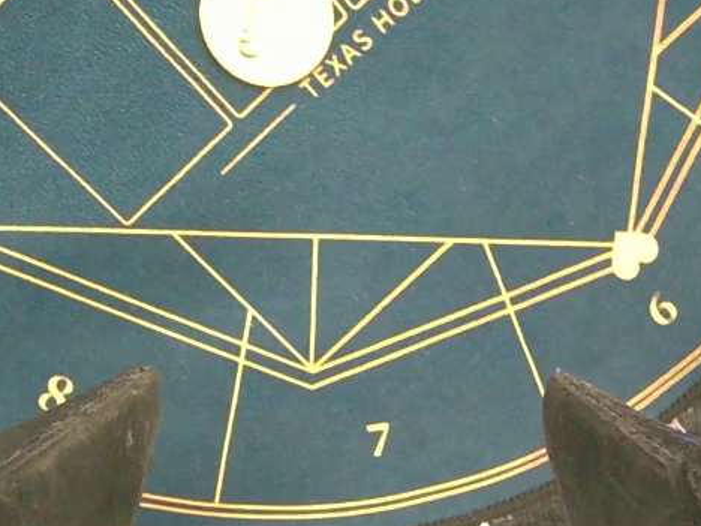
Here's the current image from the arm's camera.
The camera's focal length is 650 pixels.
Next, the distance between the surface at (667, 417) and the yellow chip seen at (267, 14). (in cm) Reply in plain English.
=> approx 26.8 centimetres
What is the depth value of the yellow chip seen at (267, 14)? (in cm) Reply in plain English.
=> Around 25.5 centimetres.
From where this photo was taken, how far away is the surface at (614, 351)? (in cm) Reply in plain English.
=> Approximately 30.9 centimetres.
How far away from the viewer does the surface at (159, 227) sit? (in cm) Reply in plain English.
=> The camera is 26.8 centimetres from the surface at (159, 227).
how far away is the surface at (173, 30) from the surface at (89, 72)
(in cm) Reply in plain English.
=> Roughly 3.6 centimetres.
